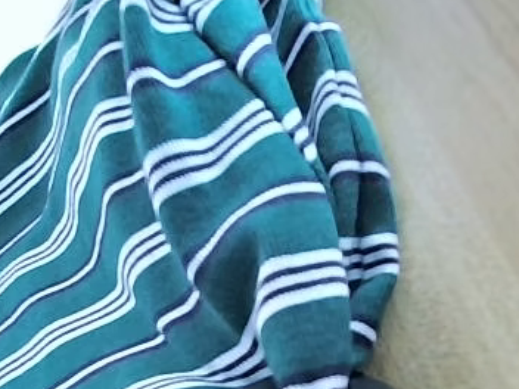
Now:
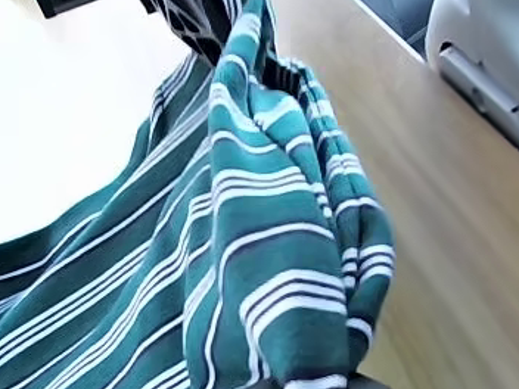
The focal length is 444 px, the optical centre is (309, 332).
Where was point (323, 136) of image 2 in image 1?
moved
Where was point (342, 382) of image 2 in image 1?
on the gripper
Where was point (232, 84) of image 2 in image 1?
moved
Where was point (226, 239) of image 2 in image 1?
moved
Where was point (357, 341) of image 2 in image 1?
on the gripper
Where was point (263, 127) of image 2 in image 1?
moved
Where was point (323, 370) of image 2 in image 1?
on the gripper
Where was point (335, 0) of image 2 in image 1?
out of view
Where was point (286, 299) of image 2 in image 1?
moved
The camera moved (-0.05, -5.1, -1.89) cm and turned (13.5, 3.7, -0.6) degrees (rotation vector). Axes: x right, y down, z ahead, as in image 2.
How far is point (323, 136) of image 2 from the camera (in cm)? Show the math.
In image 1: it moved, so can't triangulate
Estimated depth ~ 12.1 cm
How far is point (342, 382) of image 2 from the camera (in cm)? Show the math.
In image 1: it moves with the camera, so can't triangulate
Estimated depth ~ 7.9 cm
